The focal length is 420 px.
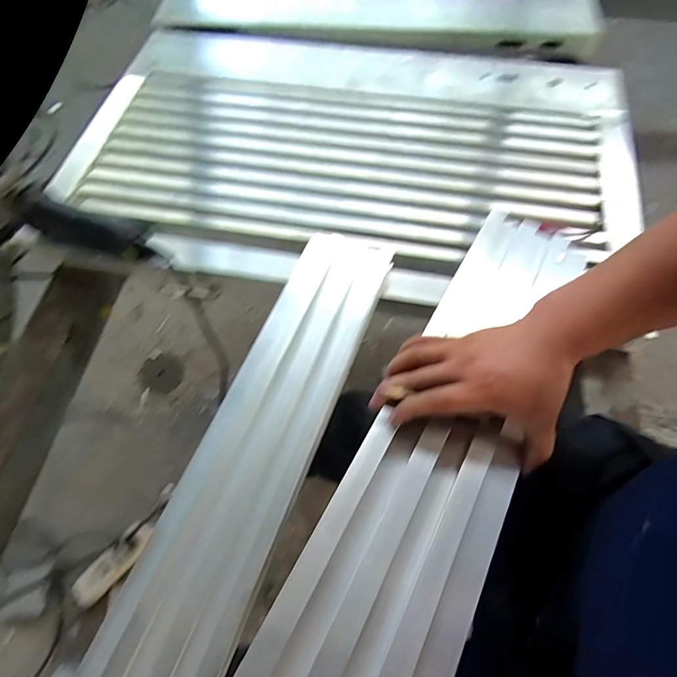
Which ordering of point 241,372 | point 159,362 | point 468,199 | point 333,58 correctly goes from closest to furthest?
point 241,372
point 468,199
point 333,58
point 159,362

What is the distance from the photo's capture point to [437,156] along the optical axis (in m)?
0.786

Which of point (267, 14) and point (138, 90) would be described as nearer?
point (138, 90)

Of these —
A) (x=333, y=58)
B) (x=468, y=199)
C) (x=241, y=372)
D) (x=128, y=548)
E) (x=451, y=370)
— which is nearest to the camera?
(x=451, y=370)

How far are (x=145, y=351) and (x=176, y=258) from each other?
60.6 centimetres

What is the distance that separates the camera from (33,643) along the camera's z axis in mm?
873

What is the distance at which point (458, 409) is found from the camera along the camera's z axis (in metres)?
0.338

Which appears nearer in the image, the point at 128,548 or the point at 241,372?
the point at 241,372

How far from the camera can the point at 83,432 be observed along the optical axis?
1.048m

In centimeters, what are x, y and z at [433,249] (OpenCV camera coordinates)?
(15.8, -14.7, 69.9)

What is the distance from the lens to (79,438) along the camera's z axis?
3.403ft

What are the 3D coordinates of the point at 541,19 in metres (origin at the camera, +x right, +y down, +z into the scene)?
(0.485, -0.762, 1.010)

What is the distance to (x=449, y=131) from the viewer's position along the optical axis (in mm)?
813

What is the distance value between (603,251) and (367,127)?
1.555 feet

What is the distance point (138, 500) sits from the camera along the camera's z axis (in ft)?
3.254

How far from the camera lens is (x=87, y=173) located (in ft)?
2.565

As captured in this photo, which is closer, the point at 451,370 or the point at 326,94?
the point at 451,370

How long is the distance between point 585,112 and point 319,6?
0.594 metres

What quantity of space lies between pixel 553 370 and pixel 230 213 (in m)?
0.591

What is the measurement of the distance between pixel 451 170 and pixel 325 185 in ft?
0.764

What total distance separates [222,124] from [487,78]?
53.9cm

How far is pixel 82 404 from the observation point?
1.099 meters

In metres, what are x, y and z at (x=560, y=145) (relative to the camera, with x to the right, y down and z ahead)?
(0.419, -0.365, 0.799)
